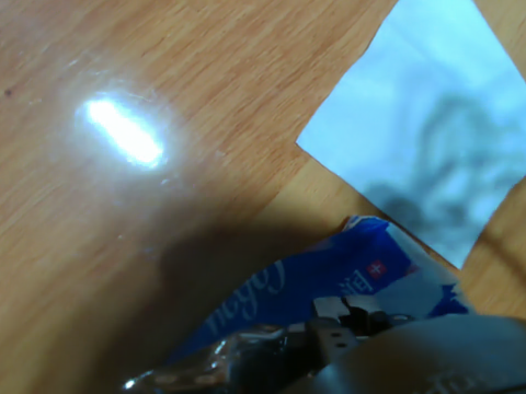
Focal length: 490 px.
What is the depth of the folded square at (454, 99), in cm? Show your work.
Physical span ≈ 11.6 cm
Endpoints: (376, 205), (499, 41)
Span in pixels = √((499 - 376)² + (205 - 41)²) = 205 px
Distance = focal length × physical span / span in pixels = 490 × 11.6 / 205 = 27.7 cm
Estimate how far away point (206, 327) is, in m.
0.22
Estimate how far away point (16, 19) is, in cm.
22.3
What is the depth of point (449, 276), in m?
0.23
